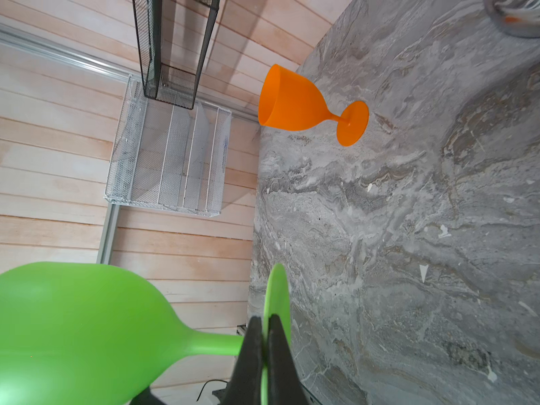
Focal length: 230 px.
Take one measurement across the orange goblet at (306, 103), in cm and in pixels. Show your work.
Physical size ≈ 18.5 cm
Endpoints: (261, 92), (368, 119)
Apparent size = √((368 - 261)² + (119 - 92)²) = 110 px
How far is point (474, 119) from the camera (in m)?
0.24
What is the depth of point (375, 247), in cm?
32.6
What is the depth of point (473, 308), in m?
0.22
